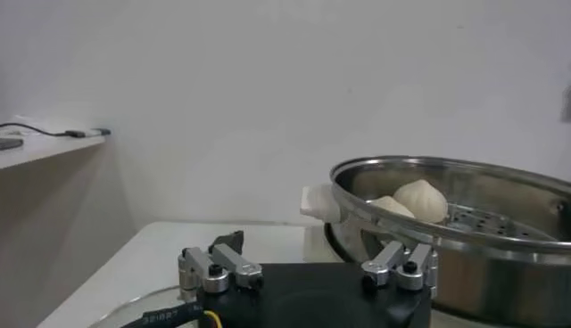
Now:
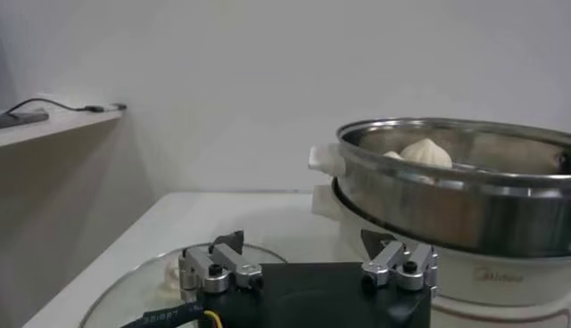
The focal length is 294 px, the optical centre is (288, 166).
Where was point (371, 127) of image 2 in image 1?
[366, 165]
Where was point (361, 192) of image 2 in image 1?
[355, 242]
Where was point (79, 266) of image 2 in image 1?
[49, 299]
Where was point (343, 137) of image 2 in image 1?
[337, 178]
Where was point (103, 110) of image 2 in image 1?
[84, 135]
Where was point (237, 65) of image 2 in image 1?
[228, 93]
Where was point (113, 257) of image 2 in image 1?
[84, 298]
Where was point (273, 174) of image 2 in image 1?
[262, 204]
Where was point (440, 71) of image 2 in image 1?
[431, 106]
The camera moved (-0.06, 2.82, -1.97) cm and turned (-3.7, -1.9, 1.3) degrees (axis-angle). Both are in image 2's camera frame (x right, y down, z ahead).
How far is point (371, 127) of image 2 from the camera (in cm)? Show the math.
In image 1: (366, 165)
Lens distortion: small
Without the rotation = (366, 165) rotated by (3.7, 1.9, -1.3) degrees = (376, 144)
Parallax in y = 144 - 127 = 17 px
Pixels from centre = 144 - 166 = -22 px
Depth = (focal length * move down - pixels from centre * move ahead) / parallax = (294 * 2.82 - (-22) * (-1.97)) / 17 = (829.08 - 43.34) / 17 = 785.74 / 17 = 46.2 cm
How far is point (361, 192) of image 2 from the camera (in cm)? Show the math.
In image 1: (355, 242)
Lens distortion: small
Without the rotation = (355, 242) rotated by (3.7, 1.9, -1.3) degrees = (366, 221)
Parallax in y = 221 - 192 = 29 px
Pixels from centre = 221 - 166 = 55 px
Depth = (focal length * move down - pixels from centre * move ahead) / parallax = (294 * 2.82 - 55 * (-1.97)) / 29 = (829.08 - (-108.35)) / 29 = 937.43 / 29 = 32.3 cm
